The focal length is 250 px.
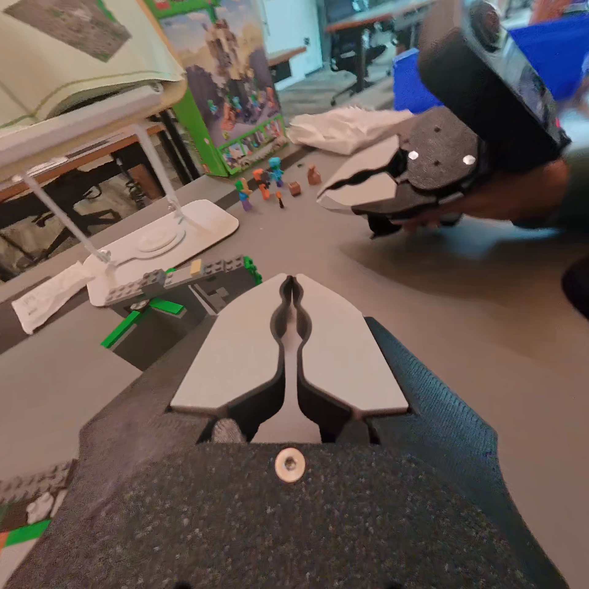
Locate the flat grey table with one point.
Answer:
(382, 318)

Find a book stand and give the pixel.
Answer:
(191, 229)

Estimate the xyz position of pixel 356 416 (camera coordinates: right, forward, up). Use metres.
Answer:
(0.016, 0.063, -0.031)

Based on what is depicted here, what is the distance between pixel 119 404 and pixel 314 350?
0.055 metres

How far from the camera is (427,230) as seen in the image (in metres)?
0.287

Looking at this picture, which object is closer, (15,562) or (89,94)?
(15,562)

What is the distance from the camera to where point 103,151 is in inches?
48.18

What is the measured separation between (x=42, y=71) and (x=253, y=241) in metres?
0.247

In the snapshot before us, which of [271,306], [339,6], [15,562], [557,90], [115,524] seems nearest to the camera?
[115,524]

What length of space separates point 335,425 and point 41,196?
38.6 cm

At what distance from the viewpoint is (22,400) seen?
24.2 centimetres

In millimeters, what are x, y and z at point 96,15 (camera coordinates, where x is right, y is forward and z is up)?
(-207, 258, 291)

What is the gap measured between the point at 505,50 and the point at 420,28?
0.145ft

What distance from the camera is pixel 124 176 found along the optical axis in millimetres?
3102

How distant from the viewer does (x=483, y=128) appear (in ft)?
0.488

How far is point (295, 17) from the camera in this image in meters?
4.483

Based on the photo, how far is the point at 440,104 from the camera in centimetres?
48.2

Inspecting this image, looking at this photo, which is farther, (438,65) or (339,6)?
(339,6)

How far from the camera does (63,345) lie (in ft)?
0.927
